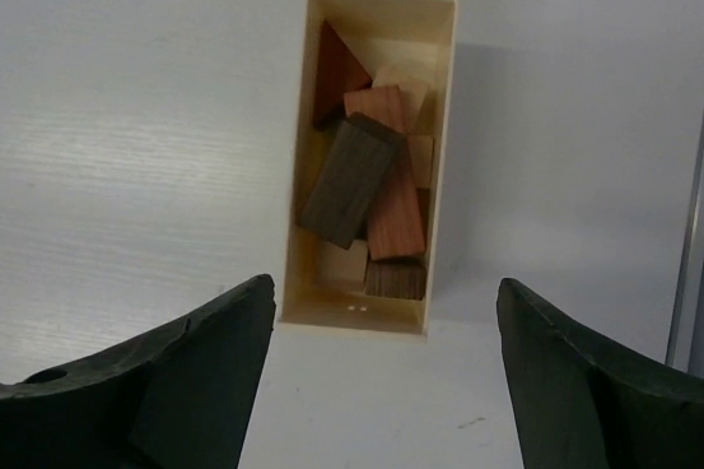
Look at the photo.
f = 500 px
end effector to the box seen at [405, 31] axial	189 mm.
